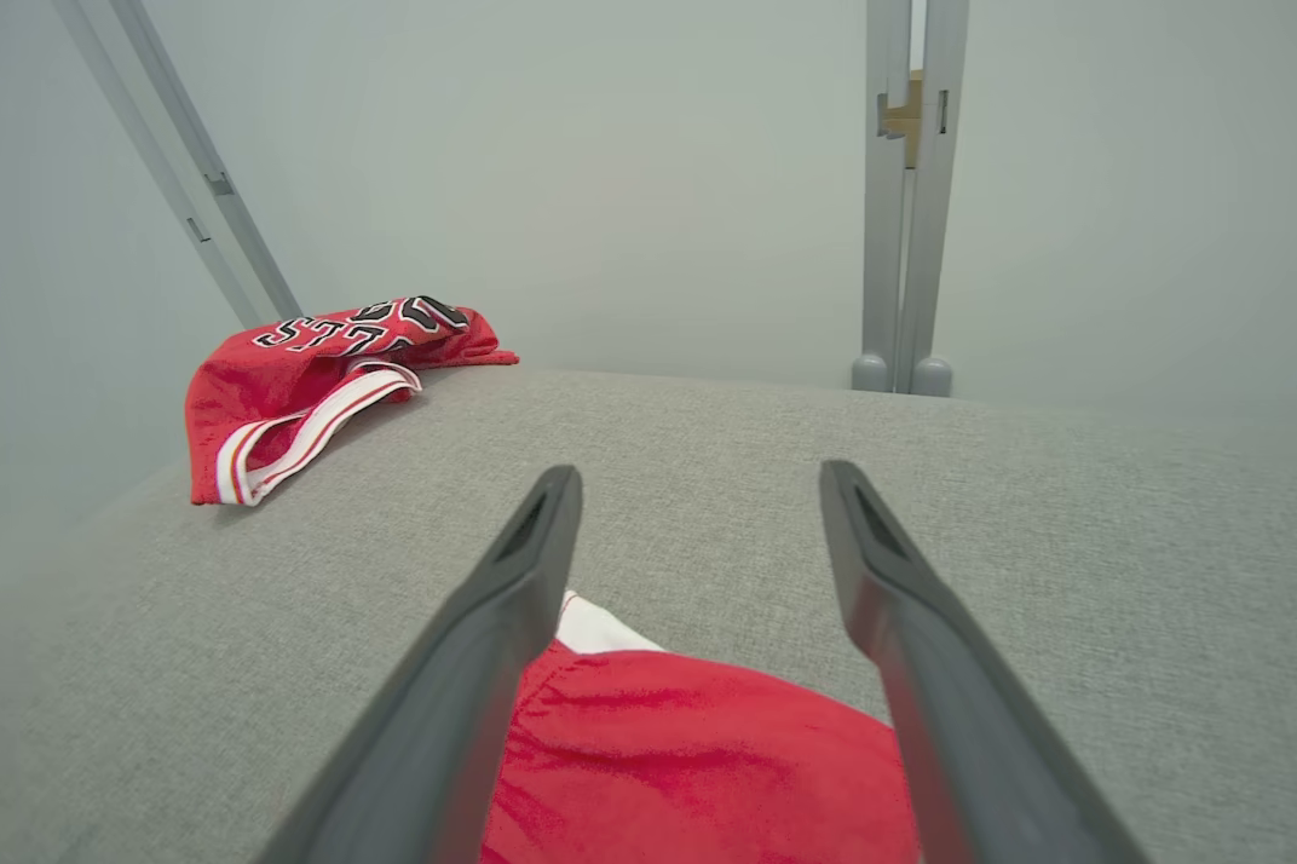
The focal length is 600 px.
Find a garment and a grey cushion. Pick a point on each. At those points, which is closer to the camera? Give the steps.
Garment: pixel (299, 370), depth ≈ 42.1 cm
Grey cushion: pixel (1197, 572), depth ≈ 23.8 cm
Depths: 23.8 < 42.1
Closer to the camera: grey cushion
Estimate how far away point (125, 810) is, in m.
0.229
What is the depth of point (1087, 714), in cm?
19.9
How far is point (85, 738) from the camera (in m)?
0.258
